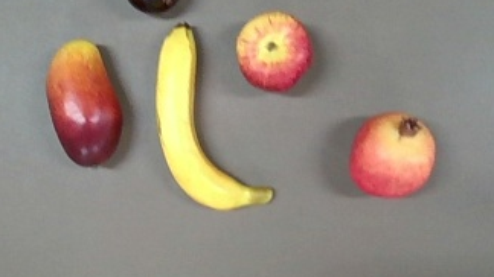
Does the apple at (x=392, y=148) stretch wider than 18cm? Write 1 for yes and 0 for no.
0
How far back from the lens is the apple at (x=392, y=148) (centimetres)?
Around 51.4cm
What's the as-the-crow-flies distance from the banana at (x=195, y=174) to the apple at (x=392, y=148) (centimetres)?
Around 18.5cm
